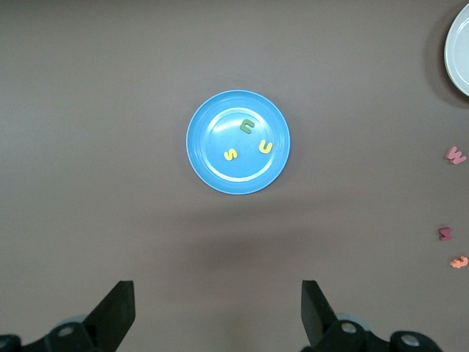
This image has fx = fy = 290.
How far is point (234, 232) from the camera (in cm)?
58.6
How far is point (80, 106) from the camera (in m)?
0.566
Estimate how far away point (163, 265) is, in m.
0.601
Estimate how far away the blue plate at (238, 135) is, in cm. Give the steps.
Actual size: about 19.7 cm
Edges: (238, 90), (238, 193)
Size in pixels = 193 - 90 = 103 px
Depth = focal length * actual size / size in pixels = 290 * 19.7 / 103 = 55.5 cm
